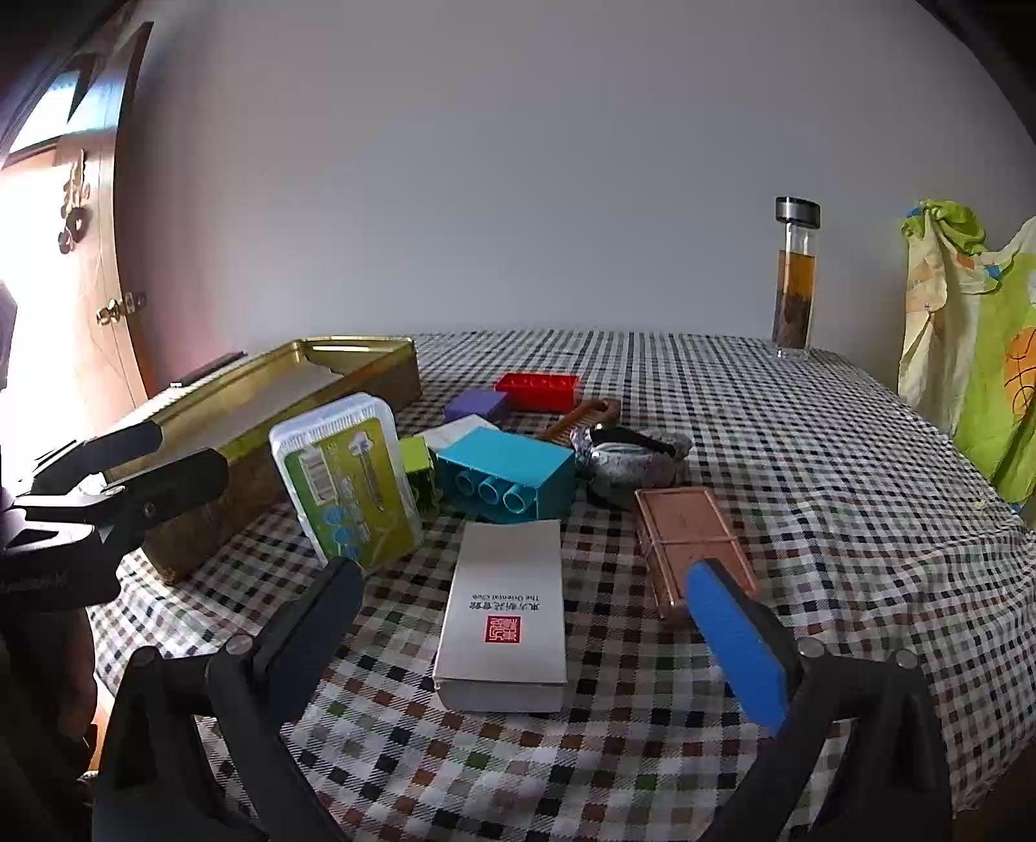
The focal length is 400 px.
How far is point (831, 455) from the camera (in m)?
0.232
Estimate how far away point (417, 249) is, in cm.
53.1
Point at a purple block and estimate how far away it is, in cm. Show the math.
Pixel: (476, 401)
Edge pixels: (446, 405), (507, 405)
Size in the image = 507 - 446 = 61 px
Real size ~ 4.5 cm
Depth = focal length * real size / size in the image = 400 * 4.5 / 61 = 29.5 cm
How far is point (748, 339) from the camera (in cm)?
48.8
